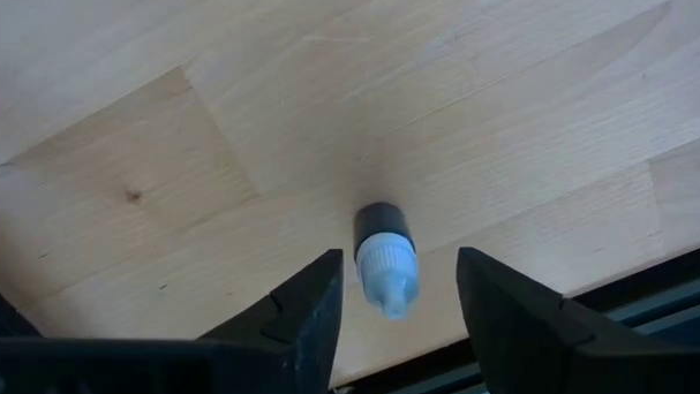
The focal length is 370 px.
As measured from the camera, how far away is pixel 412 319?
0.544 ft

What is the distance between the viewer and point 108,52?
0.12 meters

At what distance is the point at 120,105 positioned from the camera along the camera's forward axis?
0.12 m

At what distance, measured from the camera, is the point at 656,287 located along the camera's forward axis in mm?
162

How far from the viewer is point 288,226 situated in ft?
0.48

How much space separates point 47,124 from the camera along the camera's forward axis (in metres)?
0.13

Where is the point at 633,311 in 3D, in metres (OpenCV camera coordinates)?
(0.126, 0.051, 0.163)

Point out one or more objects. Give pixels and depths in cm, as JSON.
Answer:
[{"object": "white cap", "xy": [385, 258], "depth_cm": 12.0}]

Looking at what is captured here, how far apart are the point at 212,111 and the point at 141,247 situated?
2.43 inches

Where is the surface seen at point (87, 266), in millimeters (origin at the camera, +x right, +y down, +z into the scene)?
(-103, 27, 146)

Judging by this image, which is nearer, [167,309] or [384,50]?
[384,50]

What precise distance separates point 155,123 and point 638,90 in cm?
17.3

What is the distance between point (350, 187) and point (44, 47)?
108 millimetres

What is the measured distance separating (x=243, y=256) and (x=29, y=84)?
9.0 cm

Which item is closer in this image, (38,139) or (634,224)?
(38,139)

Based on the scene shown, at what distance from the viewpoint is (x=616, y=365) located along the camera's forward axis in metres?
0.05

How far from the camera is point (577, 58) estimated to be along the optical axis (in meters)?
0.13
